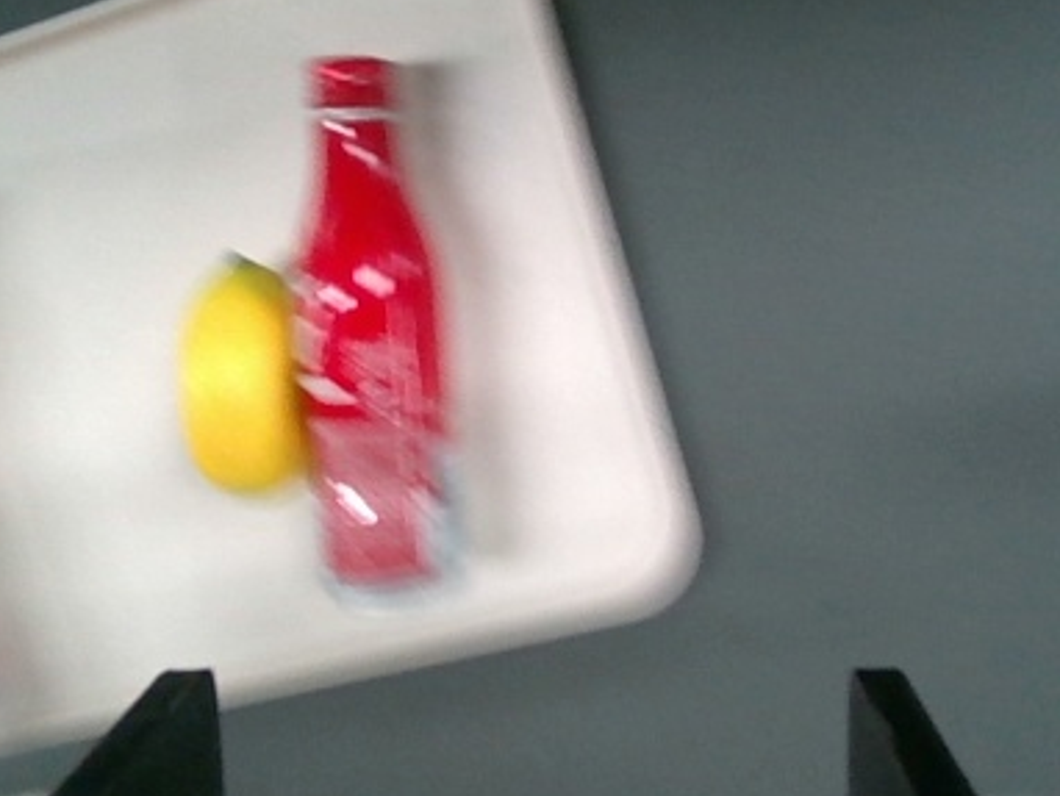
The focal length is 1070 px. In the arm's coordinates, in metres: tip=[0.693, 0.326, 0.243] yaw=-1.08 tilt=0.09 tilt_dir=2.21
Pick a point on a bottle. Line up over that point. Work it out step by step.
Bottle: pixel (367, 367)
Spot straight below the gripper: (628, 372)
Gap right in the picture ≈ -0.085 m
Gap up in the picture ≈ 0.011 m
Picture right, in the arm's axes = (cos(yaw), sin(yaw)) = (cos(-1.08), sin(-1.08)) = (0.471, -0.882)
Picture up, in the arm's axes = (-sin(yaw), cos(yaw)) = (0.882, 0.471)
Move = gap right × picture right + gap up × picture up = -0.085 × (0.471, -0.882) + 0.011 × (0.882, 0.471) = (-0.030, 0.080) m
New position = tip + move = (0.693, 0.326) + (-0.030, 0.080) = (0.663, 0.406) m
Length of the move = √((-0.030)² + 0.080²) = 0.085 m
Lined up before the move (within 0.02 m)? 0.085 ≥ 0.02, so no
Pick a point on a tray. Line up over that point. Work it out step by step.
Tray: pixel (622, 350)
Spot straight below the gripper: (628, 372)
Gap right in the picture ≈ -0.002 m
Gap up in the picture ≈ 0.008 m
Picture right, in the arm's axes = (cos(yaw), sin(yaw)) = (cos(-1.08), sin(-1.08)) = (0.471, -0.882)
Picture up, in the arm's axes = (-sin(yaw), cos(yaw)) = (0.882, 0.471)
Move = gap right × picture right + gap up × picture up = -0.002 × (0.471, -0.882) + 0.008 × (0.882, 0.471) = (0.006, 0.006) m
New position = tip + move = (0.693, 0.326) + (0.006, 0.006) = (0.699, 0.332) m
Length of the move = √(0.006² + 0.006²) = 0.008 m
Lined up before the move (within 0.02 m)? 0.008 < 0.02, so yes
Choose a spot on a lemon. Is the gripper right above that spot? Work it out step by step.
Lemon: pixel (242, 375)
Spot straight below the gripper: (628, 372)
Gap right in the picture ≈ -0.128 m
Gap up in the picture ≈ 0.009 m
Picture right, in the arm's axes = (cos(yaw), sin(yaw)) = (cos(-1.08), sin(-1.08)) = (0.471, -0.882)
Picture up, in the arm's axes = (-sin(yaw), cos(yaw)) = (0.882, 0.471)
Move = gap right × picture right + gap up × picture up = -0.128 × (0.471, -0.882) + 0.009 × (0.882, 0.471) = (-0.052, 0.117) m
New position = tip + move = (0.693, 0.326) + (-0.052, 0.117) = (0.641, 0.443) m
Length of the move = √((-0.052)² + 0.117²) = 0.128 m
Lined up (within 0.02 m)? 0.128 ≥ 0.02, so no
